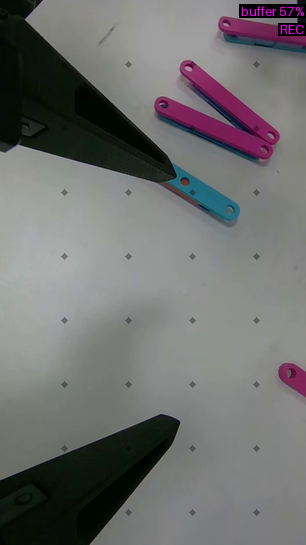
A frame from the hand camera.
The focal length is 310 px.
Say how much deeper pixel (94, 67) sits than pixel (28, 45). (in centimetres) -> 24.3 centimetres.
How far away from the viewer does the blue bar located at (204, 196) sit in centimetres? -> 28.6 centimetres.
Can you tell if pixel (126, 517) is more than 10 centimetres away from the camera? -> Yes.
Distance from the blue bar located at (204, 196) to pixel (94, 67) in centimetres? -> 17.6 centimetres.
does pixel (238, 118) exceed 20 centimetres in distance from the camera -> Yes.
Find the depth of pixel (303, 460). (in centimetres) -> 25.9 centimetres.
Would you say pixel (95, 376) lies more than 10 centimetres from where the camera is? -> Yes.
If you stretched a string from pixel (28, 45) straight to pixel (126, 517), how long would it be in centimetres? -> 28.2 centimetres.
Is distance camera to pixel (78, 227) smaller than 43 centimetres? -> Yes.
